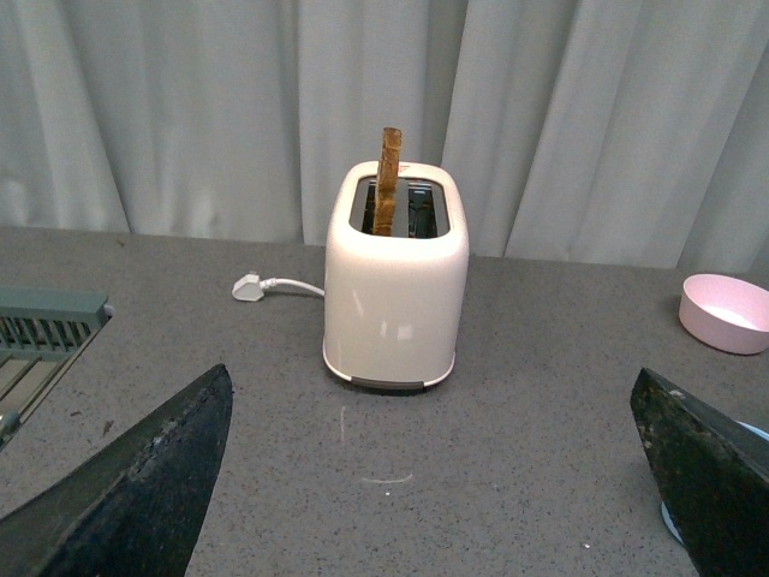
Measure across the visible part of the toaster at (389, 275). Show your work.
Real size ≈ 12.2 cm
Edges: (326, 273), (465, 278)
Apparent size = √((465 − 326)² + (278 − 273)²) = 139 px
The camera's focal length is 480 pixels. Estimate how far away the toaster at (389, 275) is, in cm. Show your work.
Distance from the camera = focal length × real size / apparent size = 480 × 12.2 / 139 = 42.1 cm
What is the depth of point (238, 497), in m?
0.376
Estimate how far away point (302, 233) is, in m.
0.731
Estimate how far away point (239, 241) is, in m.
0.730
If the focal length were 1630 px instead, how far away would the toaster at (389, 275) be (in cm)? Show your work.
Distance from the camera = focal length × real size / apparent size = 1630 × 12.2 / 139 = 143.1 cm
